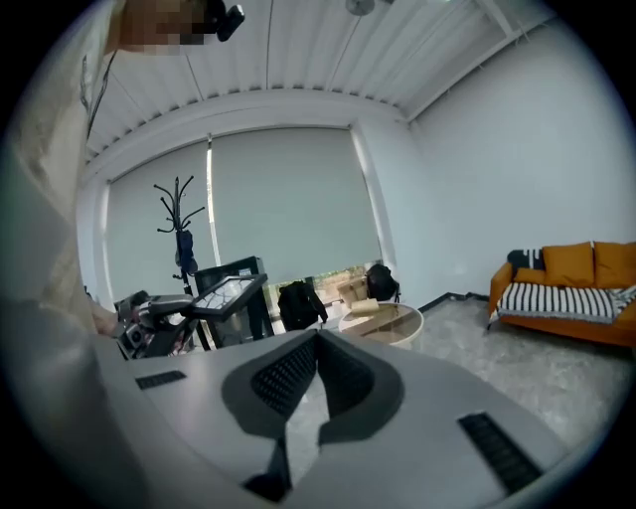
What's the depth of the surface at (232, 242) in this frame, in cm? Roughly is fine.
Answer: 129 cm
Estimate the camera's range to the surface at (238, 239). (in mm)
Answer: 1308 mm
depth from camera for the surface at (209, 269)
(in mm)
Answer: 757 mm
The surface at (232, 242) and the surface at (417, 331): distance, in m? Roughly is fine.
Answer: 1.61 m
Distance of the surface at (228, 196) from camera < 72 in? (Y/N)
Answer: Y
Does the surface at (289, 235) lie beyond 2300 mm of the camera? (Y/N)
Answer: N
